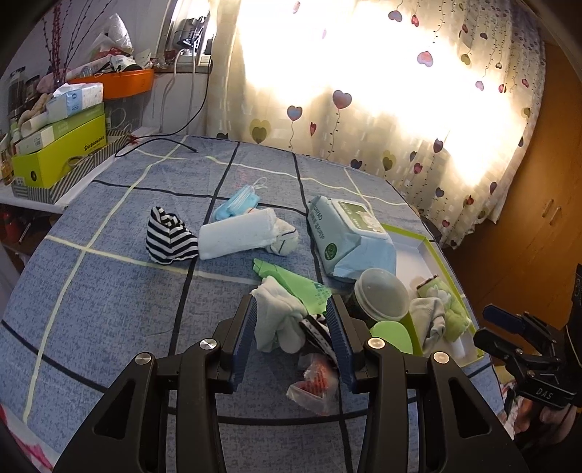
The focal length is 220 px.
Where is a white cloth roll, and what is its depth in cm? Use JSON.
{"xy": [236, 237], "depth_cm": 26.1}
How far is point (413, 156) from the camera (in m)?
0.676
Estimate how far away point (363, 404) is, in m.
0.180
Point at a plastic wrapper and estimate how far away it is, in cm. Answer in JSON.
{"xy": [313, 386], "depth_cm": 15.5}
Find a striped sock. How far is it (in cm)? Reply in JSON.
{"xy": [317, 328], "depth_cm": 18.8}
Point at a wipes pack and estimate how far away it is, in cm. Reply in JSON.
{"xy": [346, 233], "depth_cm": 28.4}
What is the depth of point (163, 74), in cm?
48.0
